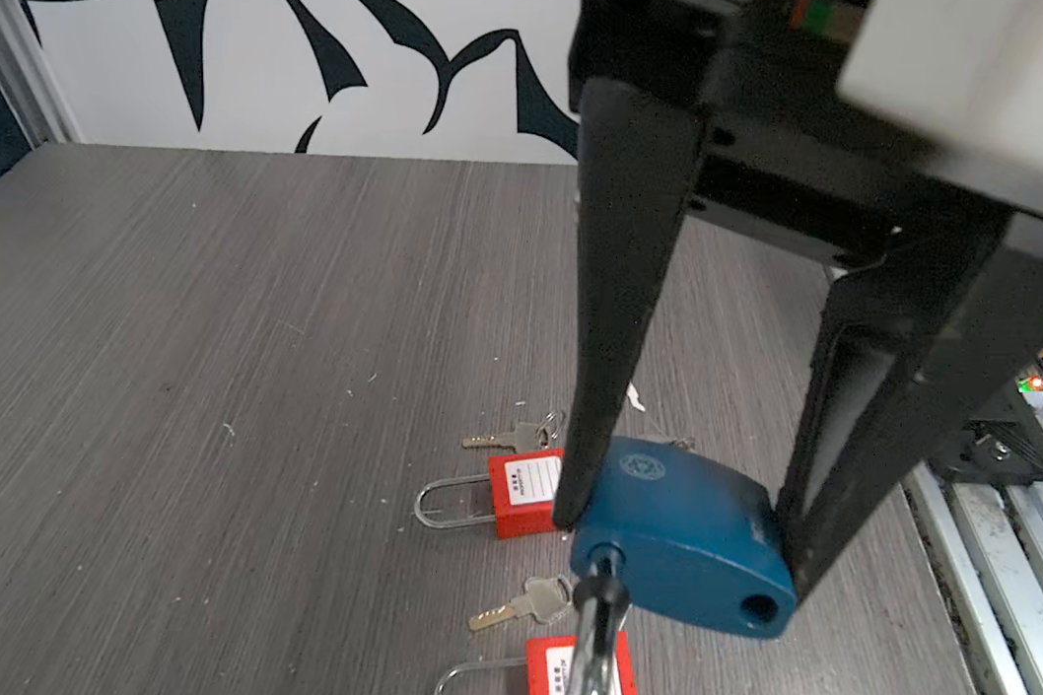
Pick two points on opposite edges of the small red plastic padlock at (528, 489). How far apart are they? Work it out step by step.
True size ≈ 4.1 cm
Edge pixels: (524, 453), (534, 533)
Size in pixels = √((534 − 524)² + (533 − 453)²) = 81 px
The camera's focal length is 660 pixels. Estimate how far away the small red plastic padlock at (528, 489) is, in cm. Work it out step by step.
Distance from the camera = focal length × true size / size in pixels = 660 × 4.1 / 81 = 33.4 cm
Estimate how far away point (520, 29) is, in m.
0.603
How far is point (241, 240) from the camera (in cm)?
53.2
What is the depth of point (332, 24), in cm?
60.8
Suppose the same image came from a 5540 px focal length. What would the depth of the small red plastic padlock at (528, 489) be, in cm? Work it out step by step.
Distance from the camera = focal length × true size / size in pixels = 5540 × 4.1 / 81 = 280.4 cm
